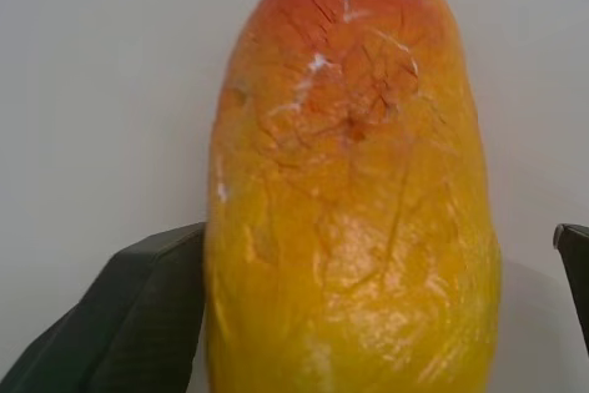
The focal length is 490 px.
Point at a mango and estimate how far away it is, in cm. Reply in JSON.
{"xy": [352, 241], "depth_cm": 6.6}
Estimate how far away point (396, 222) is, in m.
0.068
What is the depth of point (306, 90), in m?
0.073
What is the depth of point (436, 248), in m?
0.069
